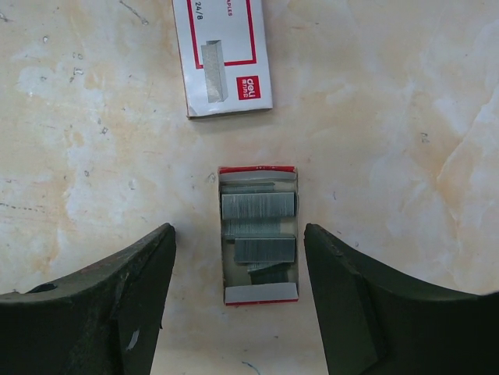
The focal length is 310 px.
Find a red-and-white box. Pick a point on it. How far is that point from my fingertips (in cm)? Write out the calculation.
Where the fingertips would meet: at (241, 231), depth ≈ 14.9 cm
Red-and-white box: at (221, 34), depth ≈ 13.1 cm
Ahead = object depth − fingertip depth = 13.1 − 14.9 = -1.8 cm
Right of the fingertips ≈ -0.9 cm
Down from the fingertips ≈ -8.7 cm
Total distance = √(ahead² + right² + down²) = √((-1.8)² + (-0.9)² + (-8.7)²) = 8.9 cm
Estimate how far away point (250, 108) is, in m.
0.137
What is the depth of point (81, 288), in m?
0.073
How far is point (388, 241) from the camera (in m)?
0.164
